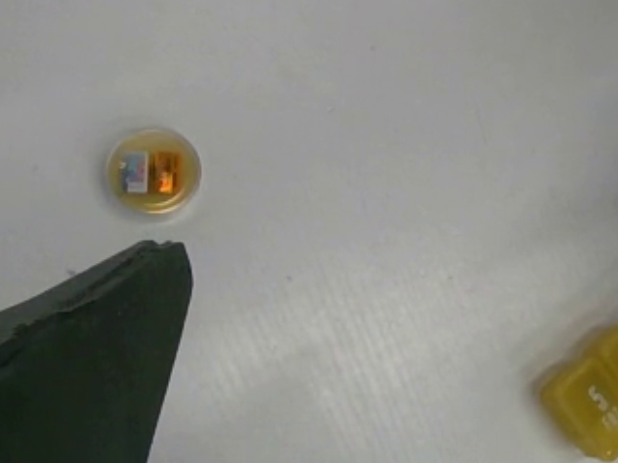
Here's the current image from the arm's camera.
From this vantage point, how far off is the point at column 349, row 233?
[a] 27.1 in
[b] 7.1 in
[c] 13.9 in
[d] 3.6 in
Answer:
[c] 13.9 in
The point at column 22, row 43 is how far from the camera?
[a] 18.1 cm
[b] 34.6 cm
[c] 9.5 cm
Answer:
[b] 34.6 cm
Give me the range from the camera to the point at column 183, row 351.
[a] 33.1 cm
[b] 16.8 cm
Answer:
[a] 33.1 cm
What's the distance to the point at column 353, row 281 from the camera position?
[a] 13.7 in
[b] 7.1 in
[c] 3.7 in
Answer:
[a] 13.7 in
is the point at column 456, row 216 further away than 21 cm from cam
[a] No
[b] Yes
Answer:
[b] Yes
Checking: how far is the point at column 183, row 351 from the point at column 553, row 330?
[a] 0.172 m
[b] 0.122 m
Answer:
[a] 0.172 m
